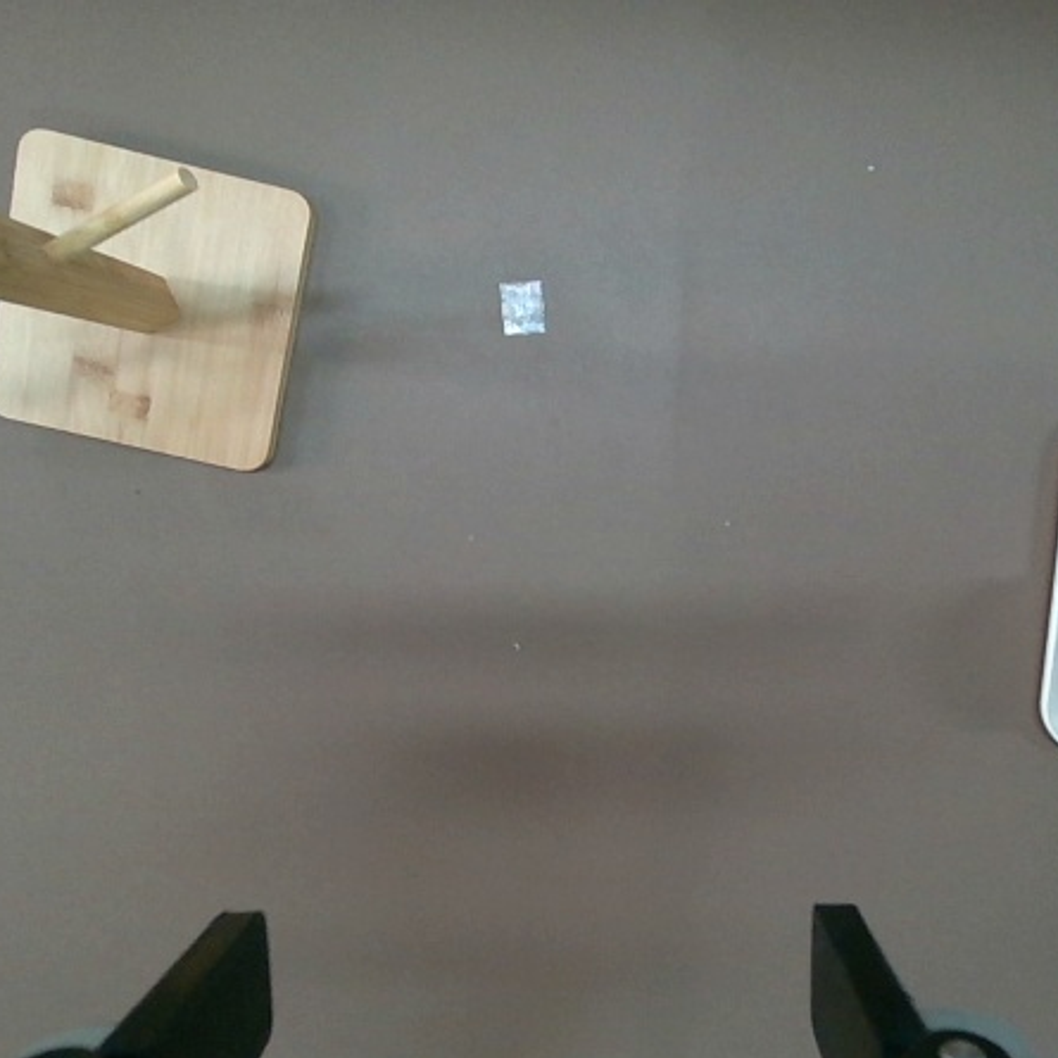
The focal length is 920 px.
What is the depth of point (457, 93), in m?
0.516
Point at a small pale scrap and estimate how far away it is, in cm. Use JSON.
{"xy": [519, 296], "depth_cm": 53.5}
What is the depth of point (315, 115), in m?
0.516
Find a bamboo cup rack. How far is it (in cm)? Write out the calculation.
Pixel: (150, 343)
Edges: (71, 135), (78, 432)
Apparent span = sqrt((78 - 71)**2 + (432 - 135)**2) = 297 px
Physical span ~ 16.3 cm
Distance from the camera = focal length * physical span / apparent span = 920 * 16.3 / 297 = 50.5 cm
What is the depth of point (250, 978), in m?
0.144
